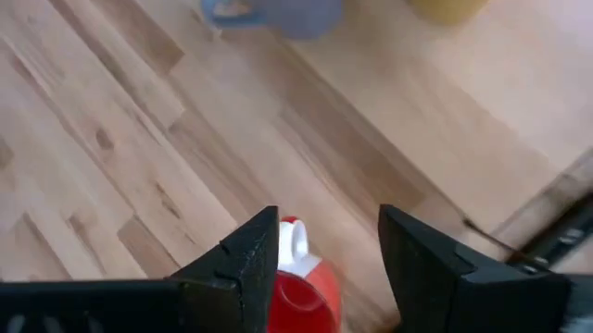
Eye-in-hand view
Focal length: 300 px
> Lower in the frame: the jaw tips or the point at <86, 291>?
the point at <86, 291>
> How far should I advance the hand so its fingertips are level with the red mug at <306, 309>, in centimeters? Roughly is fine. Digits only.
14
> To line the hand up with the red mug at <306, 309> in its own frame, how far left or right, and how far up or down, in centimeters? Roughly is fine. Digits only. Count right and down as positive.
(-1, 19)
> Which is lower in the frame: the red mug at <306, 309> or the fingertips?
the red mug at <306, 309>
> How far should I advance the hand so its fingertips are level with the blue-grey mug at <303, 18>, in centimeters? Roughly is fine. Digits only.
16
